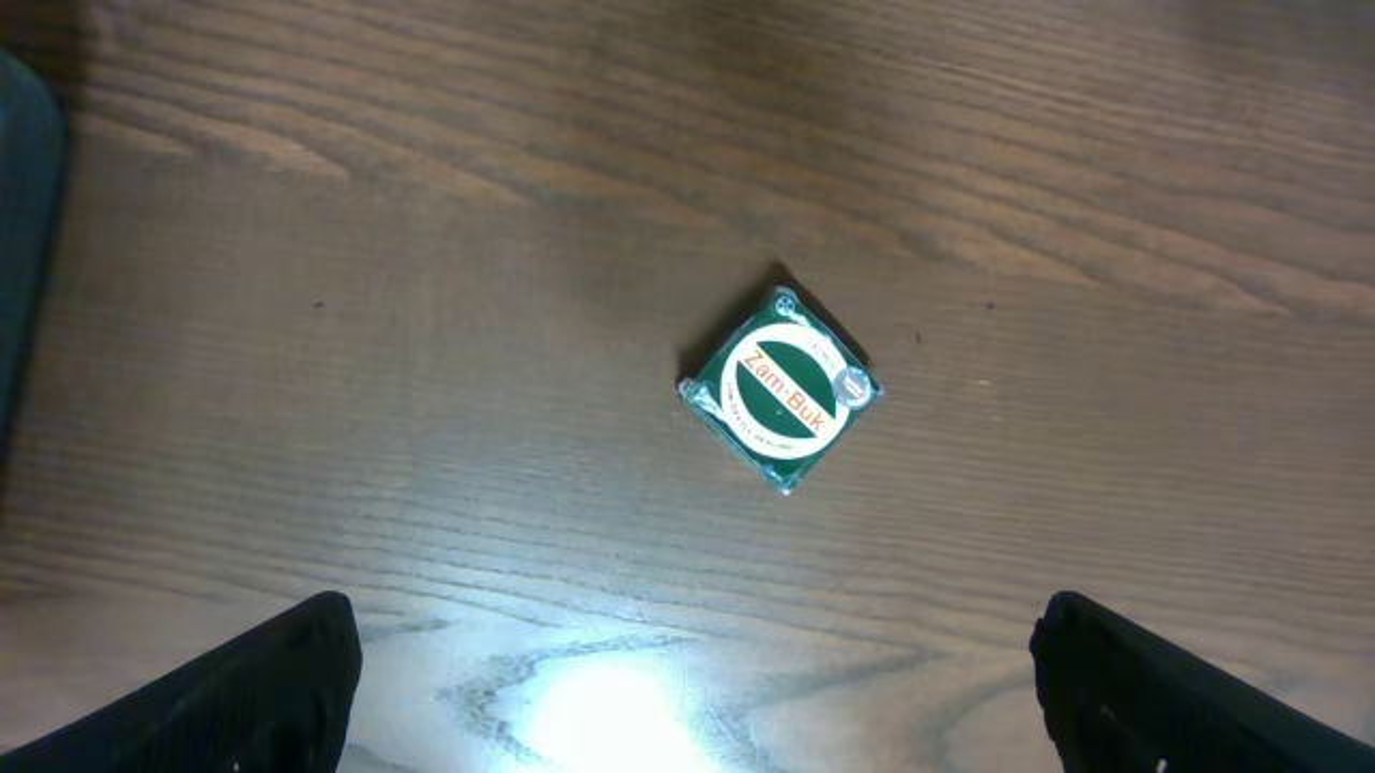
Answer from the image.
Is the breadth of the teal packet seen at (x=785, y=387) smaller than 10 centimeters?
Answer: yep
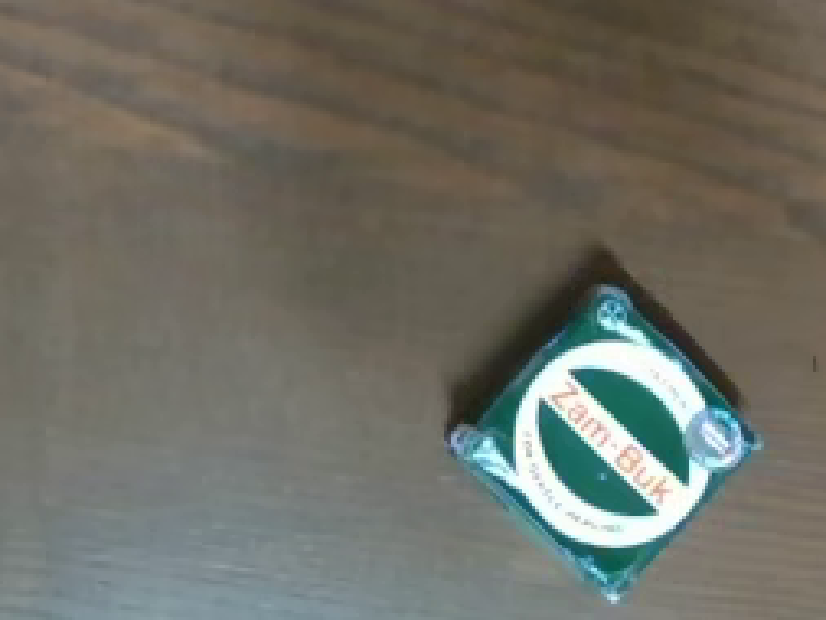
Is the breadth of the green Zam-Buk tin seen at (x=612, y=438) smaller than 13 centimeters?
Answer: yep
